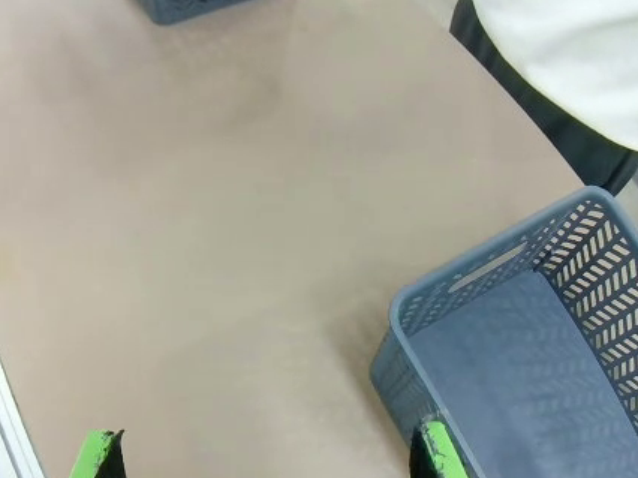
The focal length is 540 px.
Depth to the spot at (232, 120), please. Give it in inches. 21.1 in or so.
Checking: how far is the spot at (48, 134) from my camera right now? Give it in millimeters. I'd say 509 mm.
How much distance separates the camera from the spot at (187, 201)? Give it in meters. The camera is 0.488 m from the spot at (187, 201).
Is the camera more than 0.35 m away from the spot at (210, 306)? yep
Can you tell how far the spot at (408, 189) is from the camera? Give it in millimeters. Estimated at 520 mm.
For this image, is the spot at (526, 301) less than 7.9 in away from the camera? nope
